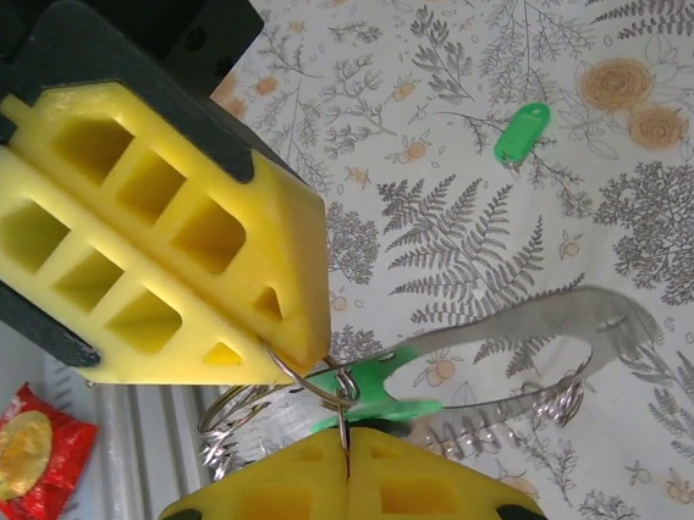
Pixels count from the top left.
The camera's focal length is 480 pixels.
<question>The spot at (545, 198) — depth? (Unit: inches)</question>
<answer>11</answer>
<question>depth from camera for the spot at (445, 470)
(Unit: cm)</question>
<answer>7</answer>
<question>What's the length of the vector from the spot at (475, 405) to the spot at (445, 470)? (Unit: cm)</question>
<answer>20</answer>
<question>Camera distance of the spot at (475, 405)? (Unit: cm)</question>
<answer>25</answer>
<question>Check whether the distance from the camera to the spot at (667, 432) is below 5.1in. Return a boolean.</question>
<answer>False</answer>
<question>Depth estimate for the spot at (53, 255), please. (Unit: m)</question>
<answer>0.08</answer>
